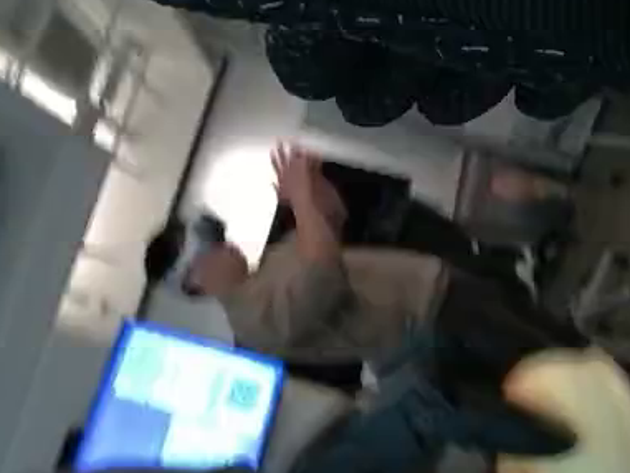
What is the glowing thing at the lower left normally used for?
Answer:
Displaying information
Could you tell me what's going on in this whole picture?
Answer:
This is a blurry, tilted view of an indoor room. A person in a grey-brown top has a hand raised and something over their face, with a bright blue and white screen at the lower left. A dark, ridged shape with rounded lobes runs along the top edge.
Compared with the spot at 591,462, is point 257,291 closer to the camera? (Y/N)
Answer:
N
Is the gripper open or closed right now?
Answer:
Can't tell from this view
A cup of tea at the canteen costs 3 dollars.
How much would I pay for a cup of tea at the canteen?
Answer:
3 dollars
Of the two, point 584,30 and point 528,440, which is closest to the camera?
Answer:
Point 584,30
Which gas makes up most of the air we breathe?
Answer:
Nitrogen
